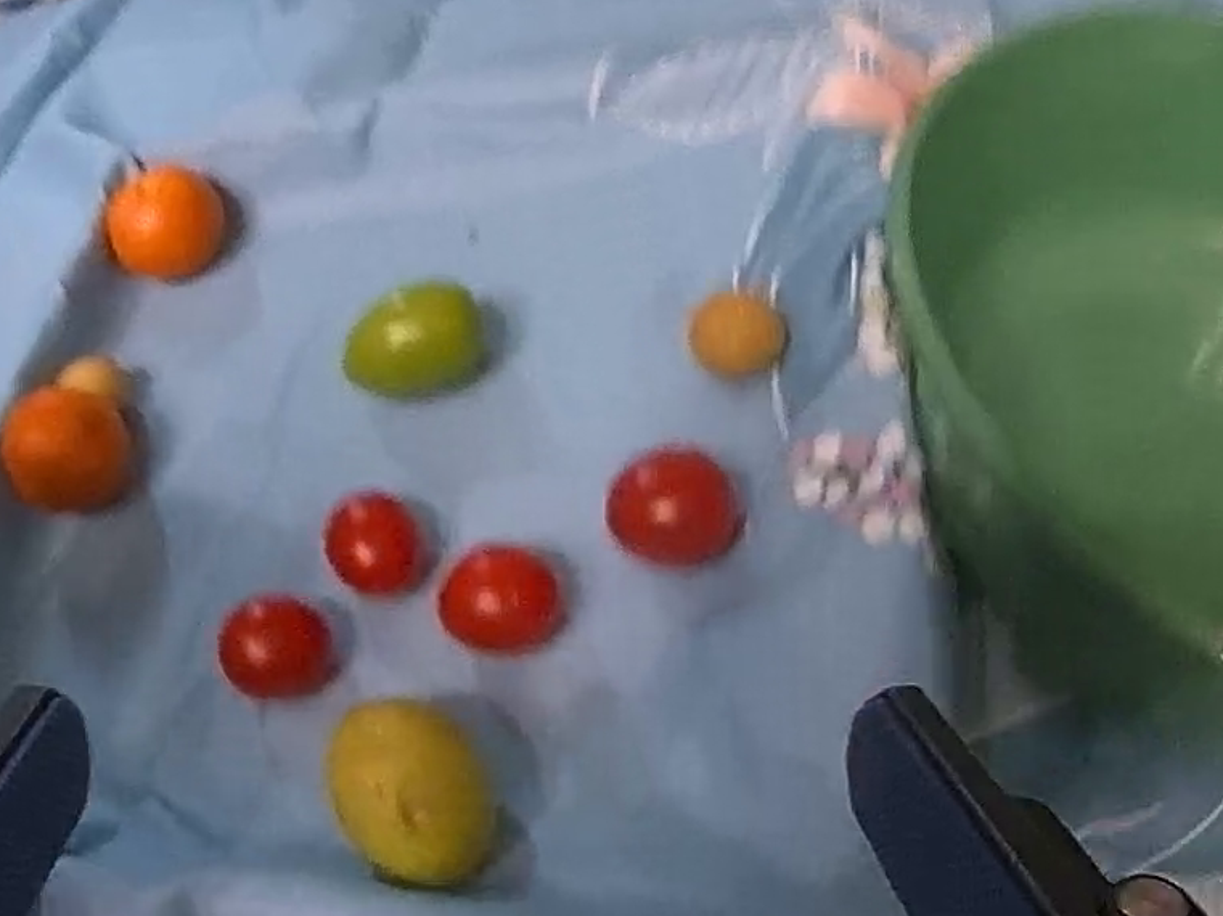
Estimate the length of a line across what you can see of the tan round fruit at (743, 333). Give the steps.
Physical size ≈ 2.7 cm
Opposite edges: (688, 333), (786, 333)
Apparent size = 786 - 688 = 98 px
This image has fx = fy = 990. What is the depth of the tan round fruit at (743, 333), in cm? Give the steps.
Distance = focal length × physical size / apparent size = 990 × 2.7 / 98 = 27.3 cm
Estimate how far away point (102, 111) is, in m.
0.463
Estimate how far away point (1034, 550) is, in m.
0.155
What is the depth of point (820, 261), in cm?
26.3
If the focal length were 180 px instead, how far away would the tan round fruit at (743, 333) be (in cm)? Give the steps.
Distance = focal length × physical size / apparent size = 180 × 2.7 / 98 = 5.0 cm
